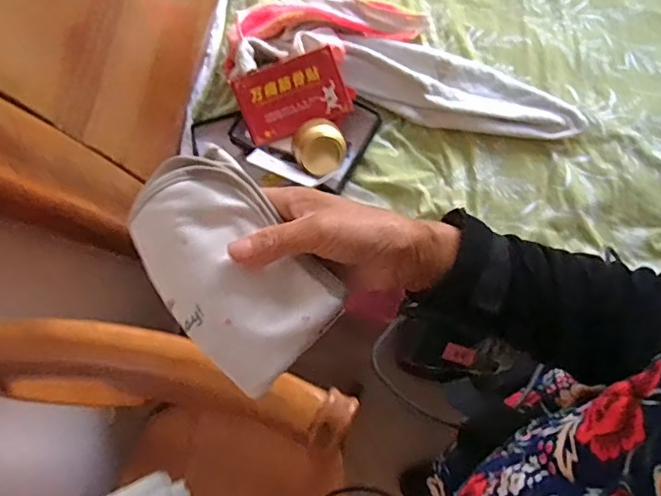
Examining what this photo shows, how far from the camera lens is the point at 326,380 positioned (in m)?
0.930

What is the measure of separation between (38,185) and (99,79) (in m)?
0.156

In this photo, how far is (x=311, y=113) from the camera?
0.813 meters

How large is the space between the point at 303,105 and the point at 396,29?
205 mm

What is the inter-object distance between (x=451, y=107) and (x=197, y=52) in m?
0.416

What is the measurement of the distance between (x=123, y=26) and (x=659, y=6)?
0.831m

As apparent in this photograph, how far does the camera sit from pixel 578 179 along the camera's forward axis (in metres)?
0.839

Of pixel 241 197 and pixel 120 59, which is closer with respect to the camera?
pixel 241 197

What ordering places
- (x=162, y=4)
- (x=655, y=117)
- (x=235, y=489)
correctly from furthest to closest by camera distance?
(x=235, y=489), (x=655, y=117), (x=162, y=4)

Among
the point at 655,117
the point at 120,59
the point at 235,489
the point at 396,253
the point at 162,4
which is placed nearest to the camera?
the point at 396,253

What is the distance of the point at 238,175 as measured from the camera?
1.181ft

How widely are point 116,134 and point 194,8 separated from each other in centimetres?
28.4

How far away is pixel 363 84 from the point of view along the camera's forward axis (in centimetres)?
86.2

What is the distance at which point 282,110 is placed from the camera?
2.657 feet

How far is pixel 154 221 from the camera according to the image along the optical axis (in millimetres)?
360

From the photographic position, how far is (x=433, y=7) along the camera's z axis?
91.7 centimetres

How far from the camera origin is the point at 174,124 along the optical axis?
838 mm

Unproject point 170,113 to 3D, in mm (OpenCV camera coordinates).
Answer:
(-237, -200, 823)

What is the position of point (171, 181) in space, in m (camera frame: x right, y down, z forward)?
(-0.101, -0.043, 0.358)

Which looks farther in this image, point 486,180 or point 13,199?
point 486,180

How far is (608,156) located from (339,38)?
1.496 feet

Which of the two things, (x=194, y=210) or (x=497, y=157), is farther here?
(x=497, y=157)

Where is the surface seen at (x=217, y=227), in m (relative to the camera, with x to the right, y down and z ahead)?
(-0.072, -0.014, 0.358)
